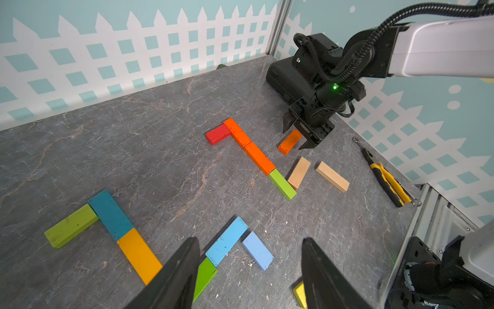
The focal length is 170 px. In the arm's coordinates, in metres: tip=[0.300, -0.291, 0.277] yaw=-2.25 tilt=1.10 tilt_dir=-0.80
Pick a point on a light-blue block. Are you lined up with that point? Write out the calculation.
Light-blue block: at (222, 246)
Spot straight below the gripper: (216, 270)
Error right in the image ≈ 0.007 m
Error up in the image ≈ 0.035 m
Image right, in the arm's axes = (cos(yaw), sin(yaw)) = (cos(-2.25), sin(-2.25)) = (-0.628, -0.778)
Image up, in the arm's axes = (-sin(yaw), cos(yaw)) = (0.778, -0.628)
Move = error right × image right + error up × image up = 0.007 × (-0.628, -0.778) + 0.035 × (0.778, -0.628) = (0.023, -0.027) m
Target = tip + move = (0.300, -0.291) + (0.023, -0.027) = (0.323, -0.318) m
Length of the move = √(0.023² + (-0.027)²) = 0.035 m
Lined up (within 0.02 m)? 0.035 ≥ 0.02, so no
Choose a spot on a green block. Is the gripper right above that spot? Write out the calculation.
Green block: at (69, 228)
Spot straight below the gripper: (216, 270)
Error right in the image ≈ -0.240 m
Error up in the image ≈ 0.052 m
Image right, in the arm's axes = (cos(yaw), sin(yaw)) = (cos(-2.25), sin(-2.25)) = (-0.628, -0.778)
Image up, in the arm's axes = (-sin(yaw), cos(yaw)) = (0.778, -0.628)
Move = error right × image right + error up × image up = -0.240 × (-0.628, -0.778) + 0.052 × (0.778, -0.628) = (0.191, 0.154) m
Target = tip + move = (0.300, -0.291) + (0.191, 0.154) = (0.491, -0.137) m
Length of the move = √(0.191² + 0.154²) = 0.245 m
Lined up (within 0.02 m)? 0.245 ≥ 0.02, so no
